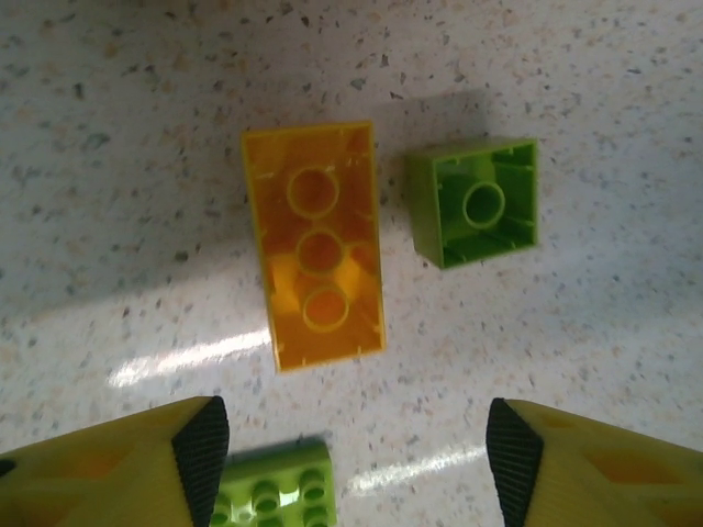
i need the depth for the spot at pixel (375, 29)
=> Around 11.8 centimeters.
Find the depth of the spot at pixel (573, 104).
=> Close to 14.1 centimeters.
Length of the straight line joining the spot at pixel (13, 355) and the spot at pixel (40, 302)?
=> Around 1.8 centimeters, point to point.
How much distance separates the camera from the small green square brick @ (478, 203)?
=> The small green square brick @ (478, 203) sits about 12.6 centimeters away.
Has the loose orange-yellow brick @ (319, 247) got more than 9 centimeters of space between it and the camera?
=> yep
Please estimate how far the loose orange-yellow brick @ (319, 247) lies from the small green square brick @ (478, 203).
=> Roughly 5.0 centimeters in a straight line.
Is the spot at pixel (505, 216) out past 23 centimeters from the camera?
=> nope
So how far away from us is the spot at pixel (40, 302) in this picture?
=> It's roughly 11.7 centimeters from the lens.
